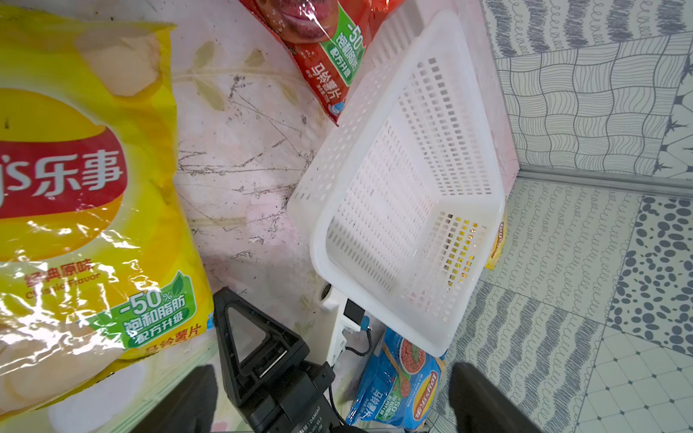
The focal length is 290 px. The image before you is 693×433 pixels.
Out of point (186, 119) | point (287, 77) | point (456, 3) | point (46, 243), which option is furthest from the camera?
point (456, 3)

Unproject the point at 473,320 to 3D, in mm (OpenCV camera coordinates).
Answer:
(351, 270, 827)

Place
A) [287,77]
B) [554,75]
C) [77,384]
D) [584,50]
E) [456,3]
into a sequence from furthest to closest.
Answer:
[554,75] > [584,50] > [456,3] > [287,77] > [77,384]

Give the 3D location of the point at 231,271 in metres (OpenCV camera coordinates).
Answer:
(-0.114, 0.051, 0.284)

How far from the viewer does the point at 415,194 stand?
0.486 meters

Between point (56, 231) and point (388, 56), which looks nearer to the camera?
point (56, 231)

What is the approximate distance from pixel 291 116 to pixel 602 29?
56.1 cm

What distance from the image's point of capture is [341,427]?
0.249 metres

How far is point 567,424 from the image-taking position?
63.9 cm

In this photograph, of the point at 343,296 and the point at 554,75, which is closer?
the point at 343,296

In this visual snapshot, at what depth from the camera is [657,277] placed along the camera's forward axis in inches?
26.15

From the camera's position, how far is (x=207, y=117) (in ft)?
0.787

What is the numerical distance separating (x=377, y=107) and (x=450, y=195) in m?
0.324

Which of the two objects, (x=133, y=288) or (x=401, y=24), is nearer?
(x=133, y=288)

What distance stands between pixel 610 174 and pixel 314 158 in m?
0.841

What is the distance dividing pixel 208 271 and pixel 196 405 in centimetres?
20.5

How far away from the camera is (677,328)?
2.024 ft

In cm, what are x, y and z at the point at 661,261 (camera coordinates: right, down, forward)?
(69.1, 9.2, 67.3)

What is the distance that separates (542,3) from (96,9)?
0.630 metres

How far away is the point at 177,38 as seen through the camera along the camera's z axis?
0.213m

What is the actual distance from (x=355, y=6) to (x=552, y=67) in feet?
1.812

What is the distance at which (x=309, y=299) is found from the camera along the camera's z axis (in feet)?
1.205

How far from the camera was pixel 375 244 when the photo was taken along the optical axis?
435 mm
